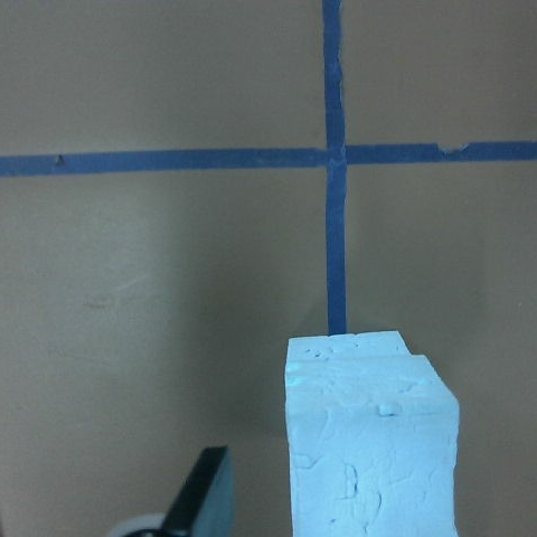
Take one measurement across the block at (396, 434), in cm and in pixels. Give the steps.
True size ≈ 7.0 cm
Endpoints: (288, 434), (457, 434)
Apparent size = 457 - 288 = 169 px
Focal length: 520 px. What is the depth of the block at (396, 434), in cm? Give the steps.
Distance = focal length · true size / apparent size = 520 · 7.0 / 169 = 21.5 cm
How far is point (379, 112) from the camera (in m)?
0.291
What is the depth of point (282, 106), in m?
0.286
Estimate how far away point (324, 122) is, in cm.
28.8
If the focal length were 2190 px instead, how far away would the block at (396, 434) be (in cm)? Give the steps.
Distance = focal length · true size / apparent size = 2190 · 7.0 / 169 = 90.7 cm
